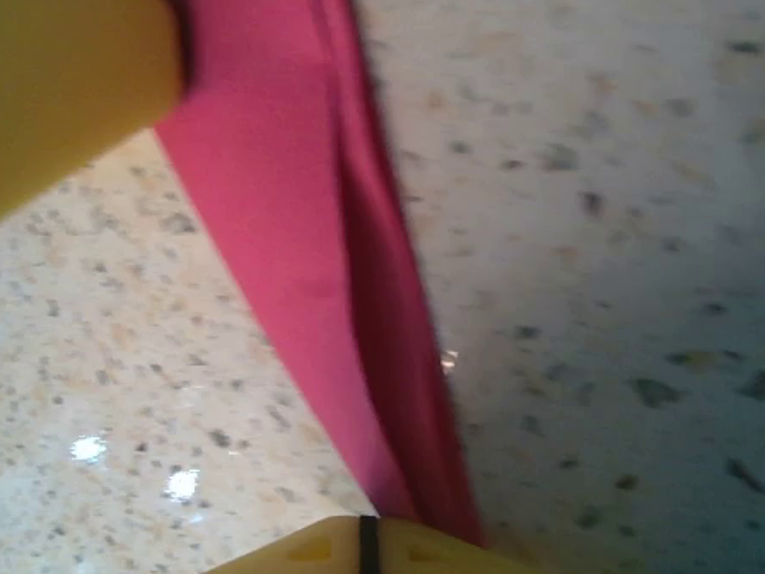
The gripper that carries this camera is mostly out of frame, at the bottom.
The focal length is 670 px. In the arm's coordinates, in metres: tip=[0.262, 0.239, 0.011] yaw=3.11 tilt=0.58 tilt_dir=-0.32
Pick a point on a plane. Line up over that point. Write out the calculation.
Plane: pixel (308, 281)
Where the gripper would land: (391, 530)
Gap right in the image ≈ -0.012 m
Gap up in the image ≈ 0.037 m
Image right, in the arm's axes = (cos(yaw), sin(yaw)) = (cos(3.11), sin(3.11)) = (-1.000, 0.032)
Image up, in the arm's axes = (-sin(yaw), cos(yaw)) = (-0.032, -1.000)
Move = gap right × image right + gap up × image up = -0.012 × (-1.000, 0.032) + 0.037 × (-0.032, -1.000) = (0.011, -0.037) m
New position = tip + move = (0.262, 0.239) + (0.011, -0.037) = (0.273, 0.202) m
Distance to move = √(0.011² + (-0.037)²) = 0.039 m
Already lined up (within 0.02 m)? 0.039 ≥ 0.02, so no
